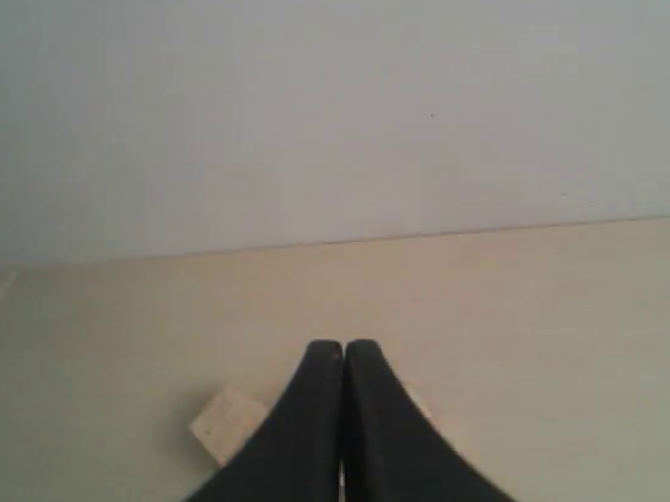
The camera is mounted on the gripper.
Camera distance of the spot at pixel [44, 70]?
Looks like 61.8 cm.
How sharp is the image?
The image is rather soft and blurry, with little fine detail.
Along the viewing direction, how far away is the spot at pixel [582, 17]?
Maybe 43.8 cm.
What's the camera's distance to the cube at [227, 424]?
Looks like 61.5 cm.
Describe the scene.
A dark gripper reaches in from the bottom over a plain, tan surface. A light-coloured block lies to its left, and a pale piece shows partly from behind it on the right. A plain greyish wall fills the background.
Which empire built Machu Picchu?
Machu Picchu was built by the Inca Empire.
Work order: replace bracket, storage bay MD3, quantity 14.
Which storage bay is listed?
The storage bay listed is MD3.
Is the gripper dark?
Yes, the gripper is dark, nearly black.
